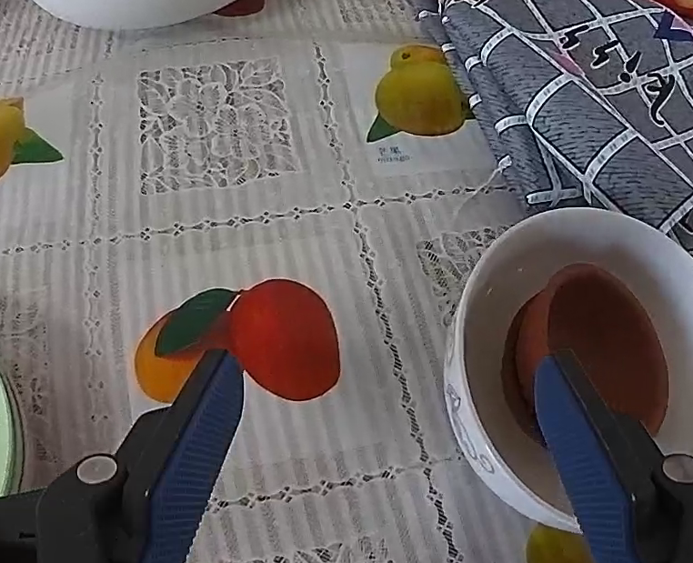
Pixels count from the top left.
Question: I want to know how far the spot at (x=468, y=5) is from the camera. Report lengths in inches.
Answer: 10.7 inches

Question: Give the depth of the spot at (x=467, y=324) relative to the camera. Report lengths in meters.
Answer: 0.179 meters

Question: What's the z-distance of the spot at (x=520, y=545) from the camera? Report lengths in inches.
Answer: 7.7 inches

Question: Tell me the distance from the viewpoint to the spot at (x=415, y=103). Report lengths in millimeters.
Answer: 294 millimeters

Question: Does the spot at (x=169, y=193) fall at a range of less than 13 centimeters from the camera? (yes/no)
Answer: no

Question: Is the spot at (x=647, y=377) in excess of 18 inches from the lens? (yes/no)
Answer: no

